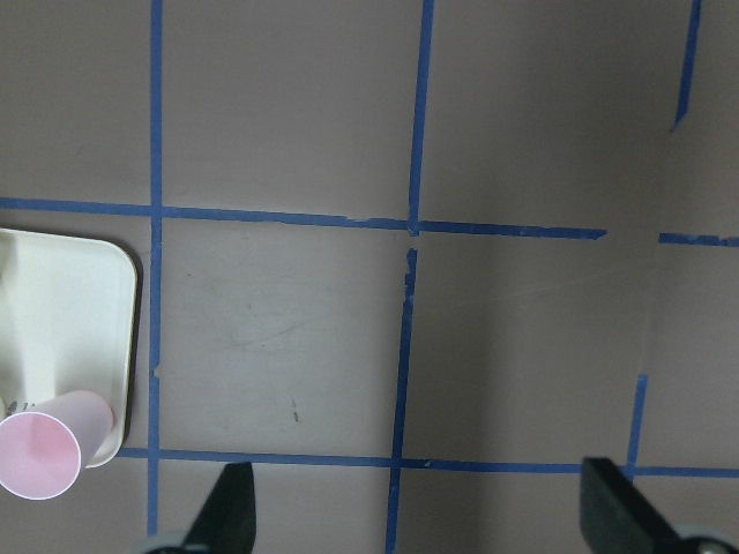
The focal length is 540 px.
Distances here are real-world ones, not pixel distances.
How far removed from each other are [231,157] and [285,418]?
0.839 ft

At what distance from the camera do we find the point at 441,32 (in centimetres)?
48.0

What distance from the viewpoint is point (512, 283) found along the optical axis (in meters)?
0.52

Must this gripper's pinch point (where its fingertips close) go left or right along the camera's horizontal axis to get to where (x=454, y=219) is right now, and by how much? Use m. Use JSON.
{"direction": "right", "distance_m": 0.065}

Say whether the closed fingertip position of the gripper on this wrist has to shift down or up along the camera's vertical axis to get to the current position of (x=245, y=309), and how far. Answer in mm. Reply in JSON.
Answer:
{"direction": "up", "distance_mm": 28}

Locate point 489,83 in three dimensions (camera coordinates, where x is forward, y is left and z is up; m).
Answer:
(0.488, -0.106, 0.178)

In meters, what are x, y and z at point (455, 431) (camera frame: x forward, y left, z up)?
(0.536, -0.083, -0.152)

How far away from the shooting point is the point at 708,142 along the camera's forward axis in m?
0.50

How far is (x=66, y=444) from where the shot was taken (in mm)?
482

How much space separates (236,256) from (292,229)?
0.06 m

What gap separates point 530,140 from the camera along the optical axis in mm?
497

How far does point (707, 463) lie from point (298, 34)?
58.5 cm

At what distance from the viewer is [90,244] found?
1.624 feet

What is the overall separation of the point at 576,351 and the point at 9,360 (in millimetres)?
548

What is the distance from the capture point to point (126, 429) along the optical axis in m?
0.53

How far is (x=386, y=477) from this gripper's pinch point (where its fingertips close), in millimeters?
407

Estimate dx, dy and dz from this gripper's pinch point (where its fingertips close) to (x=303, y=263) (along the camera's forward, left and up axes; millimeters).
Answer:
(347, 78, 72)

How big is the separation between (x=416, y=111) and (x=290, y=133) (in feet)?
0.38

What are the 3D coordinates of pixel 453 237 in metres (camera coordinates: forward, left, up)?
(0.508, -0.076, 0.040)

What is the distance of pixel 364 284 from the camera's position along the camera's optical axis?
1.680 ft

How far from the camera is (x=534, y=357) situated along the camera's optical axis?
528 millimetres

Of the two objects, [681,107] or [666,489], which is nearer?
[681,107]

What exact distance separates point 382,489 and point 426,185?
30.7 cm

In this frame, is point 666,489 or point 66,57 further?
point 666,489
